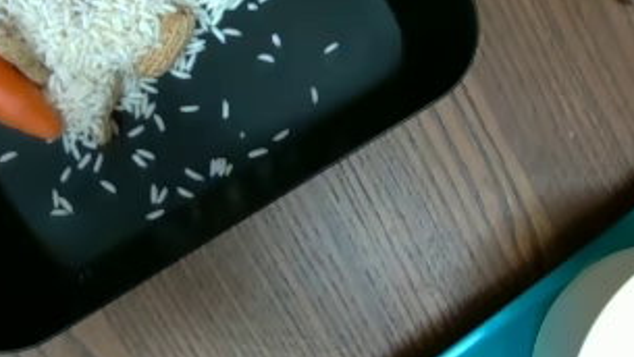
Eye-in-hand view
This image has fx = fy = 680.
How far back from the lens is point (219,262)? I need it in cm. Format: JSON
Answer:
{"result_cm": 24.0}
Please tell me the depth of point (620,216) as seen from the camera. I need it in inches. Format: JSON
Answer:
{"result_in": 10.7}
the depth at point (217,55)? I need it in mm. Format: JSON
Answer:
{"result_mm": 231}
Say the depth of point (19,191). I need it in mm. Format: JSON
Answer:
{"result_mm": 221}
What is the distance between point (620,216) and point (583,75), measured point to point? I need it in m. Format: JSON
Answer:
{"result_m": 0.058}
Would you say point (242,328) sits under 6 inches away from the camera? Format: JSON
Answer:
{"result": false}
